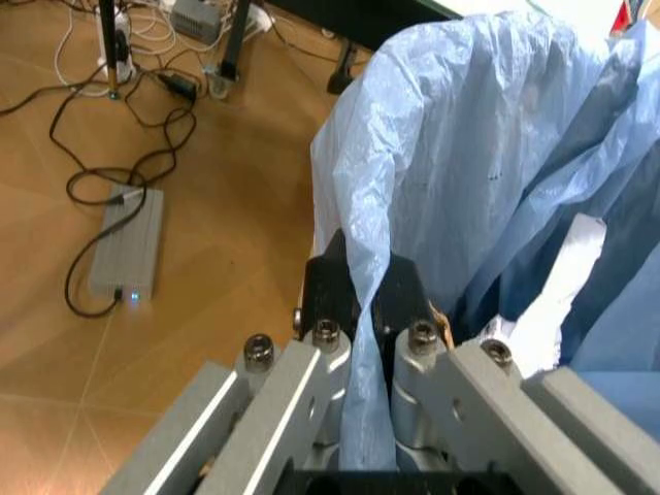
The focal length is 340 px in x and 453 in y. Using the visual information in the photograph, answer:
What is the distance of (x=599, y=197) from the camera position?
6.23 inches

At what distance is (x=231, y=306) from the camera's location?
92.3cm

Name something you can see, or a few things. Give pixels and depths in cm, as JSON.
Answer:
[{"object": "crinkly light-blue bag", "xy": [465, 175], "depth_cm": 15.9}]

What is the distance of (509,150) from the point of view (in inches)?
5.99

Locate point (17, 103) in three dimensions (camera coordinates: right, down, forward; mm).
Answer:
(-943, -331, 992)

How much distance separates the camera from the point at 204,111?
1253 millimetres

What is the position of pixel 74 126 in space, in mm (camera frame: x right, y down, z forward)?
(-793, -289, 1022)

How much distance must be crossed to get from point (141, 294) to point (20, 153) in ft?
1.625

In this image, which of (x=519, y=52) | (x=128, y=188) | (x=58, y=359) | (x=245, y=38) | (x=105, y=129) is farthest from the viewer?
(x=245, y=38)

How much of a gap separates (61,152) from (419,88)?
1.193m

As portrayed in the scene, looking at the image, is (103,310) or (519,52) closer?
(519,52)

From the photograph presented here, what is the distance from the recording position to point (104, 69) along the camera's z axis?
1176 mm

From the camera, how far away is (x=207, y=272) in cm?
94.6

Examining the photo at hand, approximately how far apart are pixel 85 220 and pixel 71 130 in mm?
279

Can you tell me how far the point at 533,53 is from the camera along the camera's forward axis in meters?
0.139

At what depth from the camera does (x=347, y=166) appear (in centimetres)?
10.6

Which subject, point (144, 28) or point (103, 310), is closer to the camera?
point (103, 310)

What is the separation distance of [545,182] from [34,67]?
57.83 inches
